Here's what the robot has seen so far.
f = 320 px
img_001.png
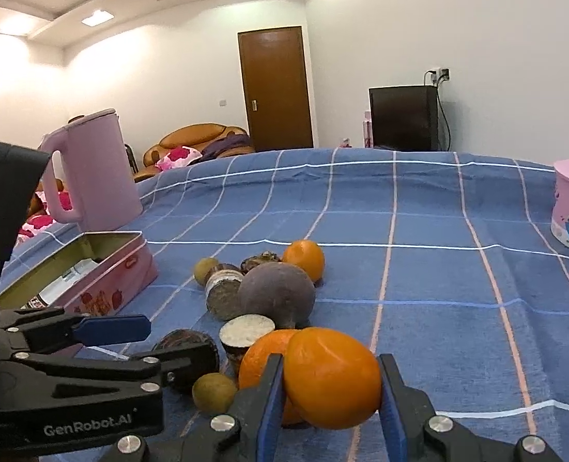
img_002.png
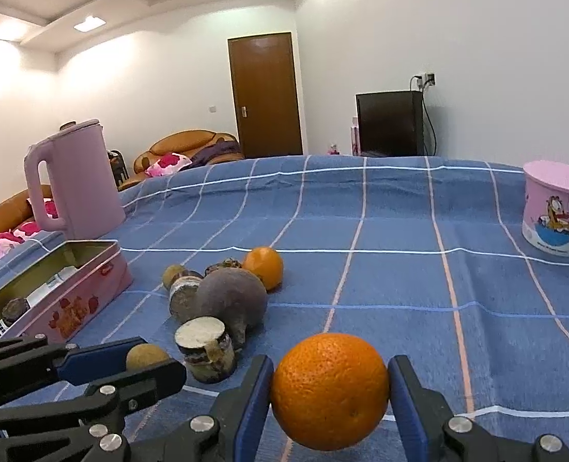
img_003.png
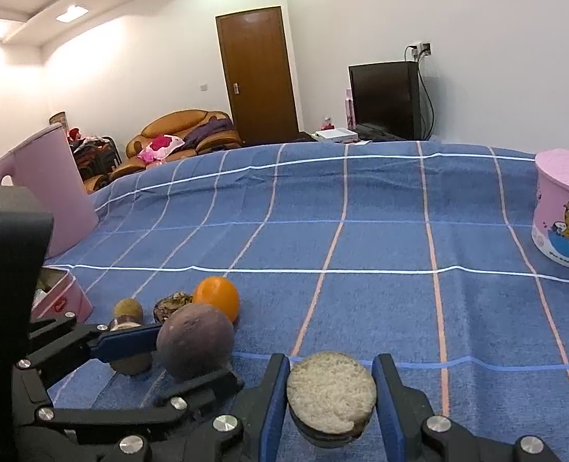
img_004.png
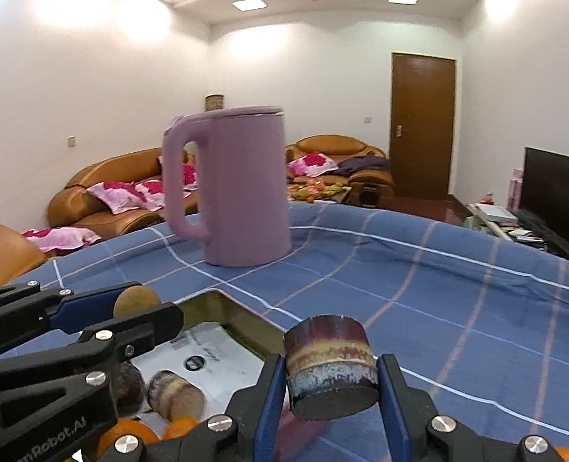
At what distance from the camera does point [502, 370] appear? about 0.20 m
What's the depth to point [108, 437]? about 0.07 m
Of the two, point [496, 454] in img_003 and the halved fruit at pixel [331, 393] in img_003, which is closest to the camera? point [496, 454] in img_003
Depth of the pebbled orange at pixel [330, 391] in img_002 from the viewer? about 0.09 m
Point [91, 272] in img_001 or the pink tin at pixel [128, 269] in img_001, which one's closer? point [91, 272] in img_001
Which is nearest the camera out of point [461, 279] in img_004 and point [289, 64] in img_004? point [461, 279] in img_004
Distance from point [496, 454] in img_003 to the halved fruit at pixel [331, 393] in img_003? about 0.06 m
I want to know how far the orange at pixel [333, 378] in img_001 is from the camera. about 0.09 m
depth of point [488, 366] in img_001 about 0.14 m
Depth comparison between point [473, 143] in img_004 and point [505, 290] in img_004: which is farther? point [473, 143] in img_004
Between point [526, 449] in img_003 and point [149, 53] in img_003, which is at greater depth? point [149, 53] in img_003
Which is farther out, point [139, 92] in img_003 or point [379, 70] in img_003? point [139, 92] in img_003
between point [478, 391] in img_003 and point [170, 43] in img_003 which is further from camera point [170, 43] in img_003
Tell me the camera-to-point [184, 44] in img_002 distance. about 3.76 m
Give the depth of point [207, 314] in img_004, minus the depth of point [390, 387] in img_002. 0.19 m
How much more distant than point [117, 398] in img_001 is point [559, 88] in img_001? about 0.63 m
